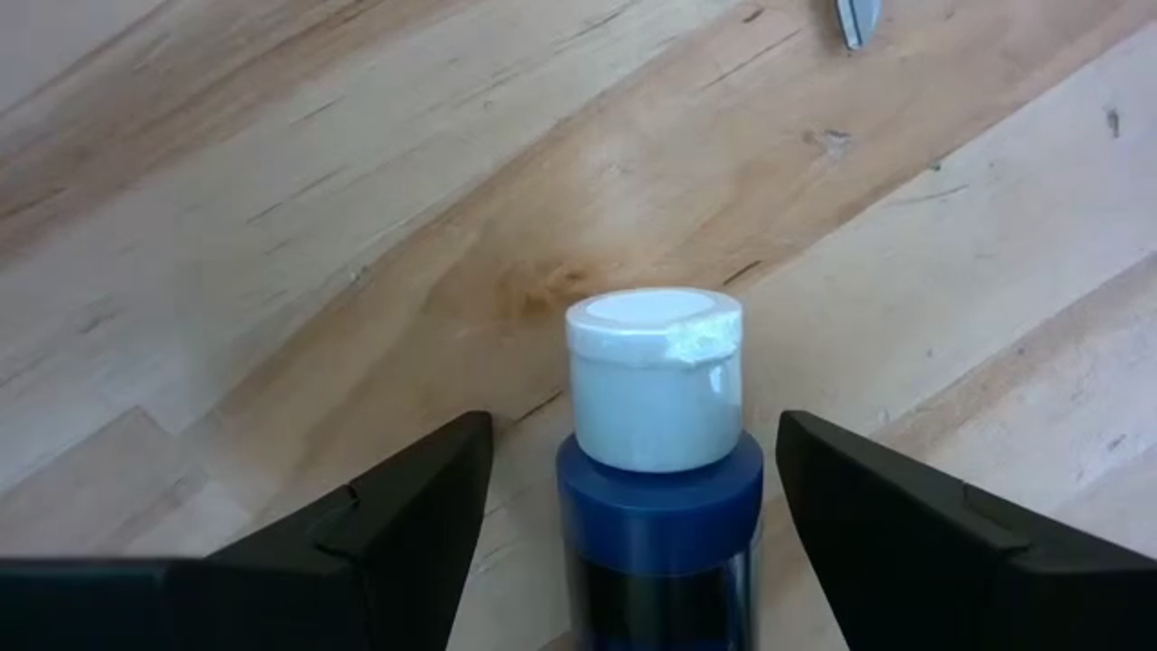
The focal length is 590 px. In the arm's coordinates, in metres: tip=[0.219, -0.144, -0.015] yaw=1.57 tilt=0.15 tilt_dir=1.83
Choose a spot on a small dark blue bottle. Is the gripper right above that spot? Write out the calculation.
Small dark blue bottle: at (655, 474)
Where the gripper would land: (637, 433)
Error right in the image ≈ -0.003 m
Error up in the image ≈ 0.004 m
Image right, in the arm's axes = (cos(yaw), sin(yaw)) = (cos(1.57), sin(1.57)) = (0.001, 1.000)
Image up, in the arm's axes = (-sin(yaw), cos(yaw)) = (-1.000, 0.001)
Move = error right * image right + error up * image up = -0.003 * (0.001, 1.000) + 0.004 * (-1.000, 0.001) = (-0.004, -0.003) m
Target = tip + move = (0.219, -0.144) + (-0.004, -0.003) = (0.215, -0.147) m
Length of the move = sqrt((-0.004)^2 + (-0.003)^2) = 0.005 m
Lined up (within 0.02 m)? 0.005 < 0.02, so yes
